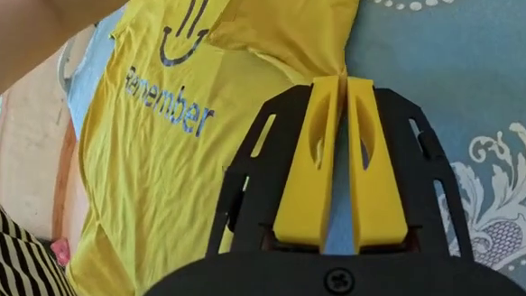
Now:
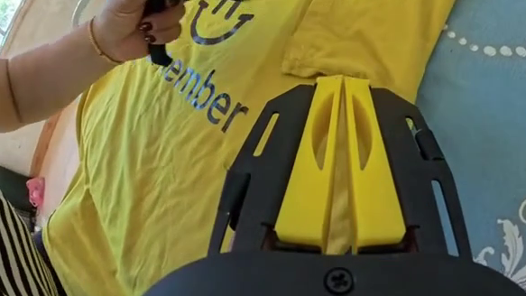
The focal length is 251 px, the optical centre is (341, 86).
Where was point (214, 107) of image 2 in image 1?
[187, 118]
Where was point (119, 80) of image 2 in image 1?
[109, 117]
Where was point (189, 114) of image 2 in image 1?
[168, 130]
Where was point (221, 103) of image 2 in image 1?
[192, 112]
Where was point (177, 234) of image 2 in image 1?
[174, 238]
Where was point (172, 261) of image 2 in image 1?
[173, 265]
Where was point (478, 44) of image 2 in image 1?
[404, 2]
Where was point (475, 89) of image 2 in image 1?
[405, 44]
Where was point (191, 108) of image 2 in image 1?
[170, 124]
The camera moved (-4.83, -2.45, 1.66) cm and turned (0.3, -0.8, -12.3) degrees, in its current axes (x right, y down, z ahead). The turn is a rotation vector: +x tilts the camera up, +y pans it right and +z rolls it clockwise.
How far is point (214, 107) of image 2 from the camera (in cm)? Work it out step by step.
Match in image 1: (187, 118)
Lens distortion: too large to triangulate
Estimated depth ≈ 27.0 cm
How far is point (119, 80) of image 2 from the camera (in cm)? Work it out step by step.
Match in image 1: (109, 117)
Lens distortion: too large to triangulate
Estimated depth ≈ 37.2 cm
